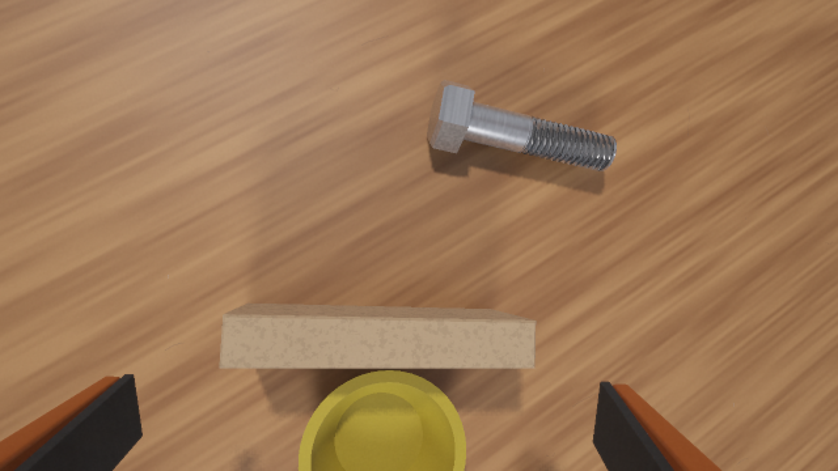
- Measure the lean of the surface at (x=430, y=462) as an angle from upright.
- Approx. 28°.
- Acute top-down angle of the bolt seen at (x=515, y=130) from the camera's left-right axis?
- Approx. 10°.
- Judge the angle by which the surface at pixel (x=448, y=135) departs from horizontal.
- Approx. 60°.
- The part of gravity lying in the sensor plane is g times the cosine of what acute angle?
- Approx. 78°.
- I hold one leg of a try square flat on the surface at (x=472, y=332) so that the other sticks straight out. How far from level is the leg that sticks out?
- Approx. 90°.
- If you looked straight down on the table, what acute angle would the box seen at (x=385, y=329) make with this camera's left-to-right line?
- Approx. 2°.
